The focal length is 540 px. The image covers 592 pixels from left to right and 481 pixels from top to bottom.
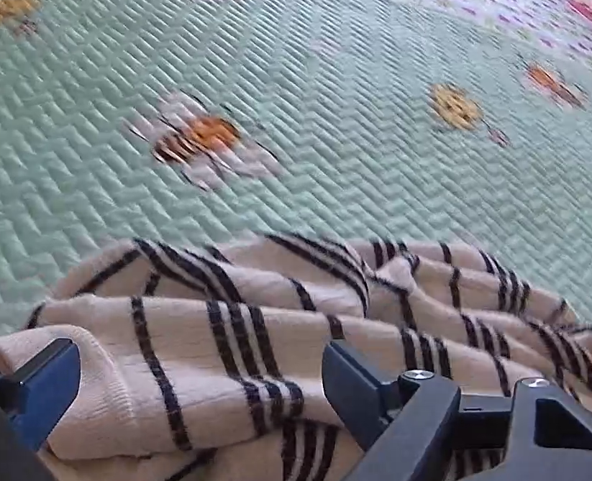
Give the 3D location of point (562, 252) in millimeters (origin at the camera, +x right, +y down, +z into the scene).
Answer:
(271, 13, 496)

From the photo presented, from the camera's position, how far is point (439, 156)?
551 millimetres

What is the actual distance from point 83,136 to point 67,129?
20 mm

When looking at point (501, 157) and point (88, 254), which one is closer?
point (88, 254)

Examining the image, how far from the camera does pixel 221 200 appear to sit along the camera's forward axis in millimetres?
417

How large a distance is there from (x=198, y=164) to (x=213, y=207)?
2.09 inches

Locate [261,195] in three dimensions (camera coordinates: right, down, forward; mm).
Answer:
(-28, -36, 434)

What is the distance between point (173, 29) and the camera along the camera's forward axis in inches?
24.13

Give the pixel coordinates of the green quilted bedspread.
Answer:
(122,70)

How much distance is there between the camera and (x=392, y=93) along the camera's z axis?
0.621 m

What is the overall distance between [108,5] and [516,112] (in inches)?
22.32

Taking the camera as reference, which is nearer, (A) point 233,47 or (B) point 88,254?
(B) point 88,254

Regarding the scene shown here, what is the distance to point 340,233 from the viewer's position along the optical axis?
0.426 m

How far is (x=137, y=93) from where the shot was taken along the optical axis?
1.624ft

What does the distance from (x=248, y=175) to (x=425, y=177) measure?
0.590ft

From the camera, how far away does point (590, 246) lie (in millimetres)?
515

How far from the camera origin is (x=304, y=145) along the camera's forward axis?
50.0cm
